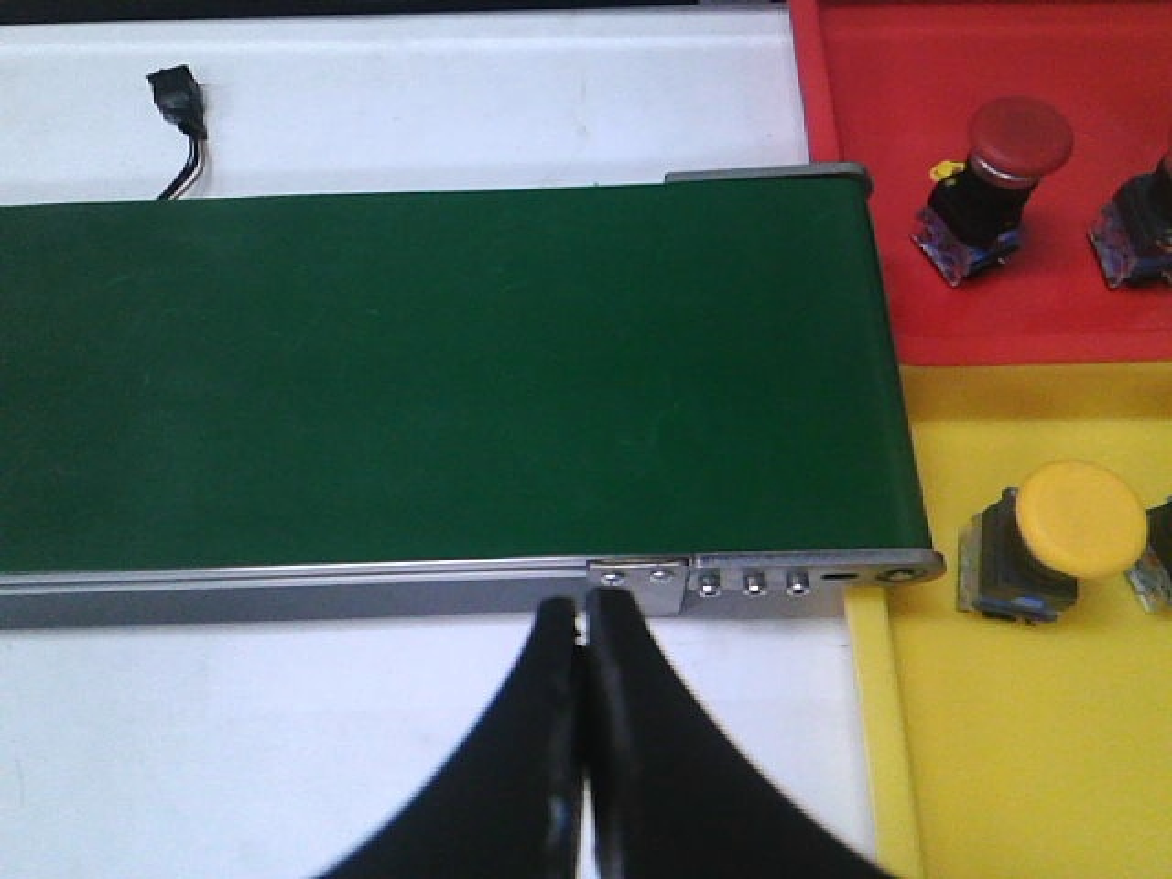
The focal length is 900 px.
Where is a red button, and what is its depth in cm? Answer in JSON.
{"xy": [998, 163], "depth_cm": 34.2}
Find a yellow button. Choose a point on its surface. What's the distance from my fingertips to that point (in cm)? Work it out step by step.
Where the fingertips would meet: at (602, 665), depth ≈ 11.7 cm
Yellow button: at (1061, 535), depth ≈ 27.9 cm
Forward = object depth - fingertip depth = 27.9 - 11.7 = 16.2 cm
Right of the fingertips ≈ 14.5 cm
Down from the fingertips ≈ 0.4 cm
Total distance = sqrt(forward^2 + right^2 + down^2) = sqrt(16.2^2 + 14.5^2 + 0.4^2) = 21.7 cm
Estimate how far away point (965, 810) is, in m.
0.314
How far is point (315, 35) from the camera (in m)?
0.486
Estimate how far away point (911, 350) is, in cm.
35.8
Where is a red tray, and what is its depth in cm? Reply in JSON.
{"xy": [879, 110], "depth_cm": 44.9}
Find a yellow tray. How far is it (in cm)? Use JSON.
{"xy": [953, 771], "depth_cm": 31.9}
